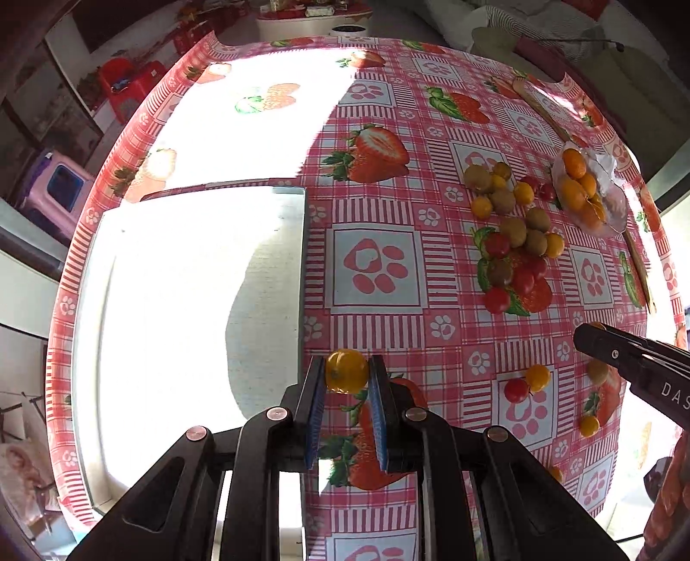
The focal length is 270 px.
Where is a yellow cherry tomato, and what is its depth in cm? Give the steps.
Location: (346, 371)
Opposite edges: (347, 348), (347, 394)
Size in the image = 394 - 348 = 46 px
Actual size ≈ 2.1 cm
Depth = focal length × actual size / size in the image = 270 × 2.1 / 46 = 12.3 cm
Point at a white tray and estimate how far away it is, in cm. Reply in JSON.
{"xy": [298, 259], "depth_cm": 19.4}
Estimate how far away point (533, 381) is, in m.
0.160
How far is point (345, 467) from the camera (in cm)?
15.5
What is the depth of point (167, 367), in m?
0.165
